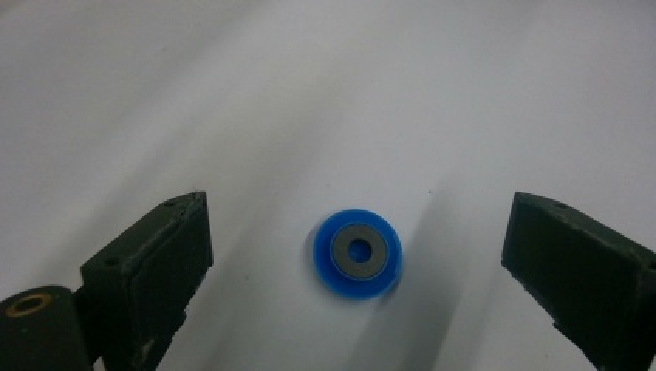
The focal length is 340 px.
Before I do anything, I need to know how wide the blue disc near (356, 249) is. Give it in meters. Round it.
About 0.03 meters
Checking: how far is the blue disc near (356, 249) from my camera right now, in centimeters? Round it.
About 11 centimeters
